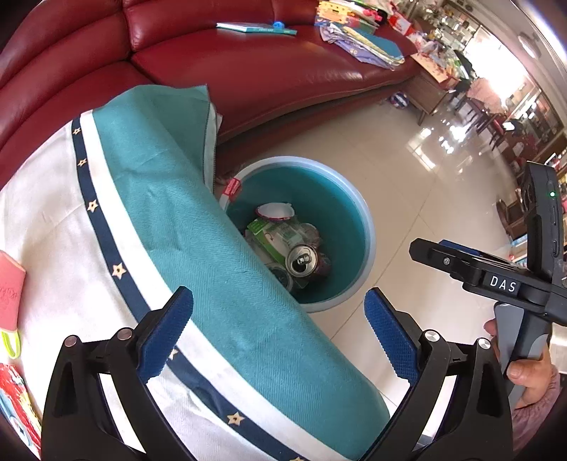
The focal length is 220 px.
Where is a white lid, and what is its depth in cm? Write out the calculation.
Pixel: (275, 211)
Opposite edges: (256, 210), (294, 212)
Apparent span = sqrt((294 - 256)**2 + (212 - 210)**2) = 38 px
Physical span ~ 7.5 cm
Depth = focal length * physical span / apparent span = 220 * 7.5 / 38 = 43.4 cm
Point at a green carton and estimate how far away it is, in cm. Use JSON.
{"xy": [269, 234], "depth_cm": 42.0}
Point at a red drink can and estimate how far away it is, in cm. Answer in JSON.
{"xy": [305, 261], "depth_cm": 33.8}
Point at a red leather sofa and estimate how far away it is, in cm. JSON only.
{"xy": [248, 71], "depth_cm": 45.8}
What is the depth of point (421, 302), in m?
0.77
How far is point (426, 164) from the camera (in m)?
1.17
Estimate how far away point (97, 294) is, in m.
0.15
